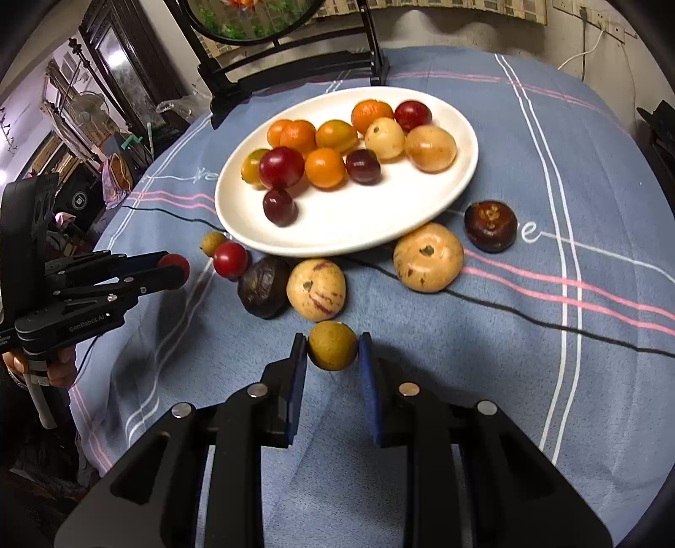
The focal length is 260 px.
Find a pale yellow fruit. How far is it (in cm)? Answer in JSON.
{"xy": [315, 288], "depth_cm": 16.0}
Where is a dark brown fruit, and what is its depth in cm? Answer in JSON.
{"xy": [490, 223], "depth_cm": 15.4}
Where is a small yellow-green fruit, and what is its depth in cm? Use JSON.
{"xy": [211, 240], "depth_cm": 22.4}
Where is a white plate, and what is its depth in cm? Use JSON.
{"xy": [352, 217], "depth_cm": 20.3}
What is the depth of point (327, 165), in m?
0.203
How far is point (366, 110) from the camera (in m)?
0.220
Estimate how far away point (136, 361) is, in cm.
20.7
